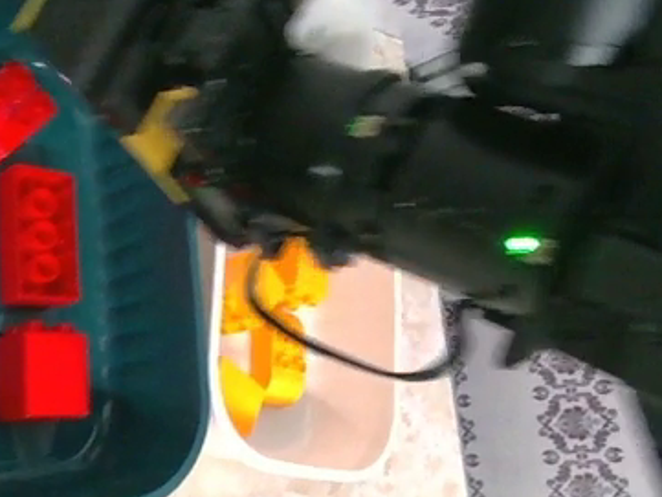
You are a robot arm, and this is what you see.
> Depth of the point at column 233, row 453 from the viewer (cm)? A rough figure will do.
approximately 35 cm
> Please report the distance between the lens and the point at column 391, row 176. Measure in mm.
approximately 218 mm
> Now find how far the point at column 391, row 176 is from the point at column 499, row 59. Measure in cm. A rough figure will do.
approximately 4 cm
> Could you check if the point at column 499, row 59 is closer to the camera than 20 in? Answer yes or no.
yes
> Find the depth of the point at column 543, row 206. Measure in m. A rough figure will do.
approximately 0.20 m
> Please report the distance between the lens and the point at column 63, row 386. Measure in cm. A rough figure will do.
approximately 31 cm
